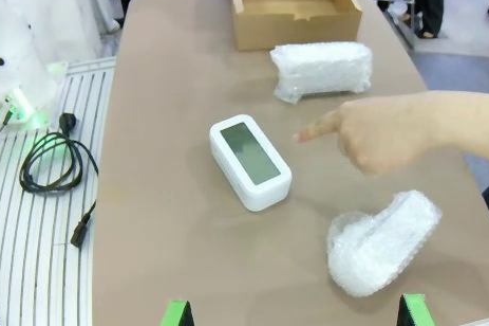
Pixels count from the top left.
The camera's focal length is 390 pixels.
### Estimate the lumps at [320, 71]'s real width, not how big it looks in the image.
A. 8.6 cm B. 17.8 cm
A. 8.6 cm

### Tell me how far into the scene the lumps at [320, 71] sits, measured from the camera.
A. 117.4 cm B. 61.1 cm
B. 61.1 cm

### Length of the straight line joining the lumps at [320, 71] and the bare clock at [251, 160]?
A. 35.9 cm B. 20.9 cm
B. 20.9 cm

